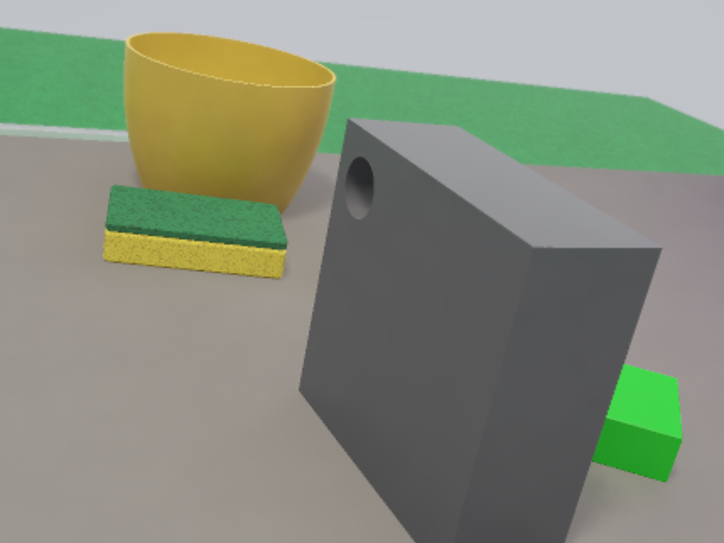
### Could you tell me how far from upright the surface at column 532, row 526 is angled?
0°

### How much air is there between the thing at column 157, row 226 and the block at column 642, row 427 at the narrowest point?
21.8 cm

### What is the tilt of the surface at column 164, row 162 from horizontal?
75°

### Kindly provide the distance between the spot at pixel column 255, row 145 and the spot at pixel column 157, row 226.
11.0 cm

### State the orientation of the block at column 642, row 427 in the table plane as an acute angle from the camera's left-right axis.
75°

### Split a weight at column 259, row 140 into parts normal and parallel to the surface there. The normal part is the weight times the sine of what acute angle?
6°

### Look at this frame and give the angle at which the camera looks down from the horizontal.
22°

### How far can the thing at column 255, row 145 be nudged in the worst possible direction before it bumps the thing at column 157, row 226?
1.6 cm

